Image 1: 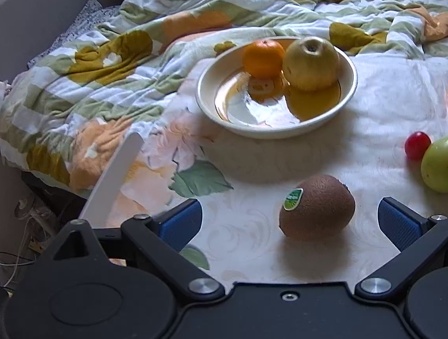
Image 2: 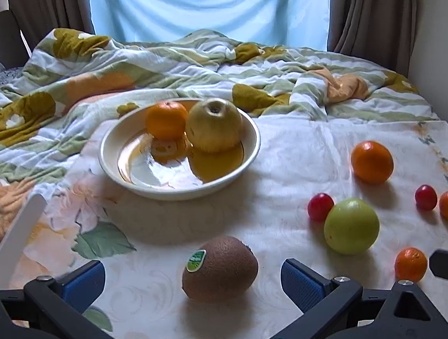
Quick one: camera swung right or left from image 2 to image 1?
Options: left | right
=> left
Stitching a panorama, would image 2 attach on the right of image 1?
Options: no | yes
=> yes
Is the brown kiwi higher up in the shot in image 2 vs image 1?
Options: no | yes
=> no
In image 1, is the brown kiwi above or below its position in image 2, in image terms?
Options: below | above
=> above
